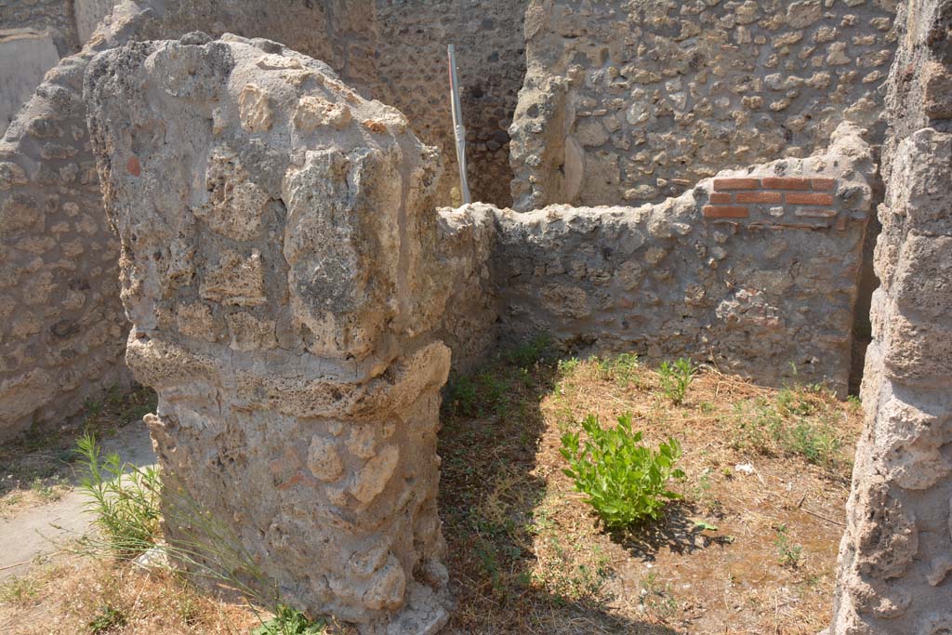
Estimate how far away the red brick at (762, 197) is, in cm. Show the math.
Endpoints: (735, 196), (782, 197)
Real span ~ 29.4 cm
Span in pixels = sqrt((782 - 735)**2 + (197 - 196)**2) = 47 px
Focal length ~ 710 px
Distance = focal length * real span / span in pixels = 710 * 29.4 / 47 = 444.1 cm
